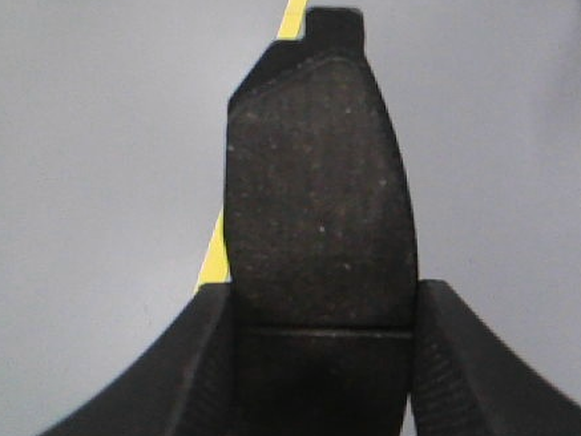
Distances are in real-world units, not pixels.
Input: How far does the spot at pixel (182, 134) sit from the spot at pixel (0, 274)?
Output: roughly 0.49 metres
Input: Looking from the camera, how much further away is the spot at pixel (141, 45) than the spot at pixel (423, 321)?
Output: roughly 1.65 metres
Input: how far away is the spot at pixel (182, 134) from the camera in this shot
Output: roughly 1.58 metres
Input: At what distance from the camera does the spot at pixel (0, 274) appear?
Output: roughly 1.39 metres
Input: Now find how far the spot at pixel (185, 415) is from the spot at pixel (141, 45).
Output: roughly 1.78 metres
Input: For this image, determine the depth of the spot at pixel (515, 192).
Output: roughly 1.38 metres
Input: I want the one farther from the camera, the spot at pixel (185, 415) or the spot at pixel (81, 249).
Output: the spot at pixel (81, 249)
